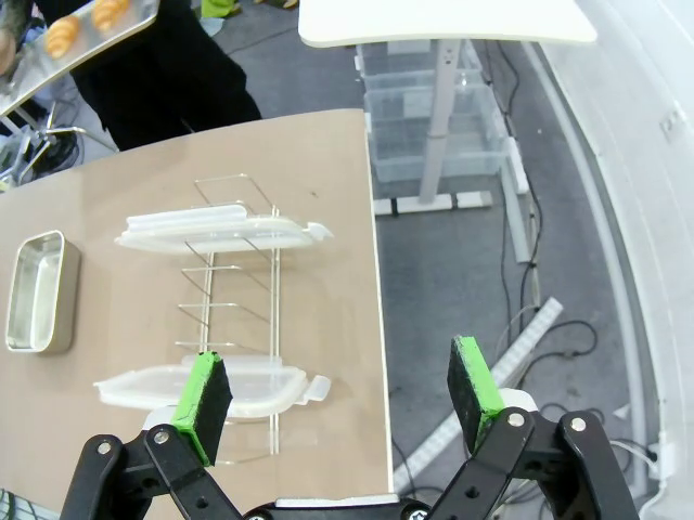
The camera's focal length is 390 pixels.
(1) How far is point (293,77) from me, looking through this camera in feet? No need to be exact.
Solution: 6 feet.
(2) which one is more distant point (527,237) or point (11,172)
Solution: Point (11,172).
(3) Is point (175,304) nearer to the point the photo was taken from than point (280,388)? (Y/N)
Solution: N.
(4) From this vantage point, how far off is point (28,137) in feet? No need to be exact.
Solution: 6 feet.
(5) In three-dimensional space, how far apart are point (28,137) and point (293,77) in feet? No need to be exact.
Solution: 6 feet.
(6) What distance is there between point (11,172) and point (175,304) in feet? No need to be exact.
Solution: 7 feet.
